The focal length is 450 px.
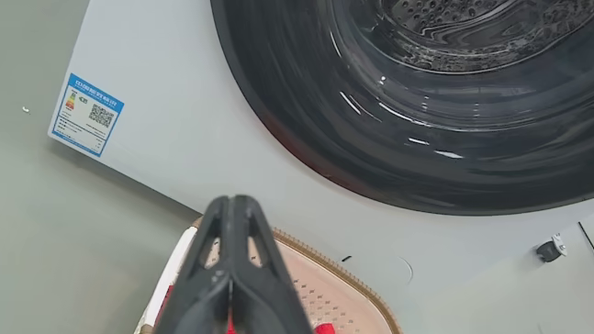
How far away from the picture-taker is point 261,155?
0.537 meters

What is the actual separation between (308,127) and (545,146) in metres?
0.239

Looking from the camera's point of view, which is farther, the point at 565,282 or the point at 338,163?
the point at 565,282

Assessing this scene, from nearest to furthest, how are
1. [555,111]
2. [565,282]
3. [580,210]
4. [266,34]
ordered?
[266,34]
[555,111]
[580,210]
[565,282]

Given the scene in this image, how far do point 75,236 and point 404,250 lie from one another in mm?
433

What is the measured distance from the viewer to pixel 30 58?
0.636m

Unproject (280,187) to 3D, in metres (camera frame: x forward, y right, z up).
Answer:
(0.570, -0.022, -0.027)

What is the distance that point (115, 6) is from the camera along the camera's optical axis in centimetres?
43.0

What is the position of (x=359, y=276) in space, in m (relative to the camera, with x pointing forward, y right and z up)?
(0.681, 0.091, -0.164)

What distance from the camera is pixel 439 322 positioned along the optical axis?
86.0 cm

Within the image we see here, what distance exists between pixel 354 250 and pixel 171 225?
26.2 centimetres

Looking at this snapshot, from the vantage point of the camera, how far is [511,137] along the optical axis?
1.626 ft

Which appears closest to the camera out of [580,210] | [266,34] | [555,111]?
[266,34]

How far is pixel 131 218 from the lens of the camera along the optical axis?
58.4 cm

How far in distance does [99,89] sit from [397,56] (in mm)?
324

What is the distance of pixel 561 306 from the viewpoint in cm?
122.0

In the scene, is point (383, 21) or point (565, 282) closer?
point (383, 21)

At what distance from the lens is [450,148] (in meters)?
0.495

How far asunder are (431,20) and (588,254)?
141.3cm

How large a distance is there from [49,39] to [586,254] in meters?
1.634

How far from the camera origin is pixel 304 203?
1.920 ft

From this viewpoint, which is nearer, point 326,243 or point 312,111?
point 312,111

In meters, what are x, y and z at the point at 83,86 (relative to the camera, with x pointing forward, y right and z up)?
(0.493, -0.246, 0.094)
